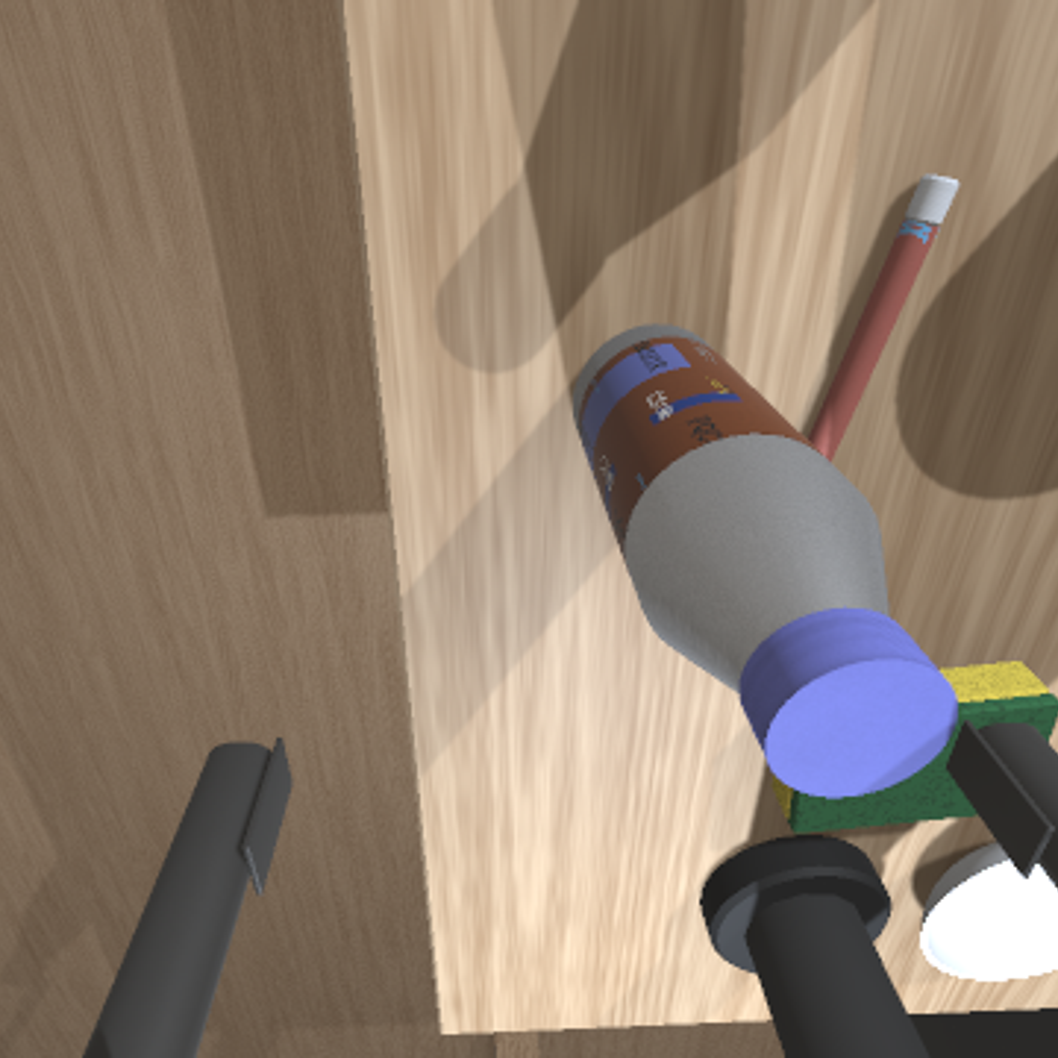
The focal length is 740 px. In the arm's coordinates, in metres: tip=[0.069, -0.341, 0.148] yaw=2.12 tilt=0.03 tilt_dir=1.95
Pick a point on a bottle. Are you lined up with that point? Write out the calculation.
Bottle: pixel (759, 562)
Spot straight below the gripper: (534, 412)
Error right in the image ≈ 0.030 m
Error up in the image ≈ 0.018 m (measured parallel to the ground, though from here the point appears below the landing spot)
Image right, in the arm's axes = (cos(yaw), sin(yaw)) = (cos(2.12), sin(2.12)) = (-0.522, 0.853)
Image up, in the arm's axes = (-sin(yaw), cos(yaw)) = (-0.853, -0.522)
Move = error right × image right + error up × image up = 0.030 × (-0.522, 0.853) + 0.018 × (-0.853, -0.522) = (-0.031, 0.016) m
Target = tip + move = (0.069, -0.341) + (-0.031, 0.016) = (0.038, -0.325) m
Distance to move = √((-0.031)² + 0.016²) = 0.035 m
Lined up (within 0.02 m)? 0.035 ≥ 0.02, so no
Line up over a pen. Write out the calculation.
Pen: pixel (883, 310)
Spot straight below the gripper: (534, 412)
Error right in the image ≈ 0.106 m
Error up in the image ≈ 0.033 m
Image right, in the arm's axes = (cos(yaw), sin(yaw)) = (cos(2.12), sin(2.12)) = (-0.522, 0.853)
Image up, in the arm's axes = (-sin(yaw), cos(yaw)) = (-0.853, -0.522)
Move = error right × image right + error up × image up = 0.106 × (-0.522, 0.853) + 0.033 × (-0.853, -0.522) = (-0.083, 0.073) m
Target = tip + move = (0.069, -0.341) + (-0.083, 0.073) = (-0.014, -0.268) m
Distance to move = √((-0.083)² + 0.073²) = 0.111 m
Lined up to begin with (within 0.02 m)? 0.111 ≥ 0.02, so no
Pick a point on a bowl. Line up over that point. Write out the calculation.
Bowl: pixel (1000, 921)
Spot straight below the gripper: (534, 412)
Error right in the image ≈ 0.249 m
Error up in the image ≈ -0.296 m
Image right, in the arm's axes = (cos(yaw), sin(yaw)) = (cos(2.12), sin(2.12)) = (-0.522, 0.853)
Image up, in the arm's axes = (-sin(yaw), cos(yaw)) = (-0.853, -0.522)
Move = error right × image right + error up × image up = 0.249 × (-0.522, 0.853) + (-0.296) × (-0.853, -0.522) = (0.123, 0.367) m
Target = tip + move = (0.069, -0.341) + (0.123, 0.367) = (0.192, 0.026) m
Distance to move = √(0.123² + 0.367²) = 0.387 m
Lined up to begin with (within 0.02 m)? 0.387 ≥ 0.02, so no
